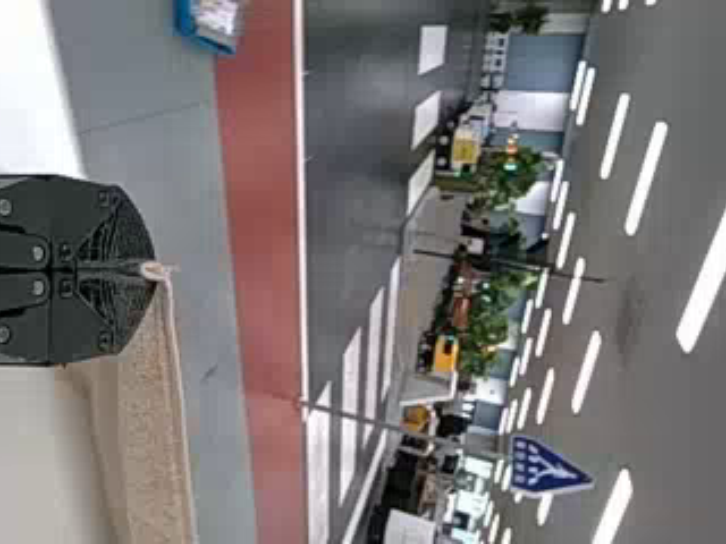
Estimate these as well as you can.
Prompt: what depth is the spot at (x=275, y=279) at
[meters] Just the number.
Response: 2.94

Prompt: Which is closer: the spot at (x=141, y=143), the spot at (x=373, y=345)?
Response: spot at (x=141, y=143)

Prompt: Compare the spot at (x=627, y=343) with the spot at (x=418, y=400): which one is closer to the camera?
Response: spot at (x=627, y=343)

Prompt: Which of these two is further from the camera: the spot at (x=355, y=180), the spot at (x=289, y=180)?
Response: spot at (x=355, y=180)

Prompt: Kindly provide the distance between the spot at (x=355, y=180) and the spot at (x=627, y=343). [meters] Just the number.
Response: 3.44

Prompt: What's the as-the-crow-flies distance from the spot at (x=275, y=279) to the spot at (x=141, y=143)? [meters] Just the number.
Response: 1.42

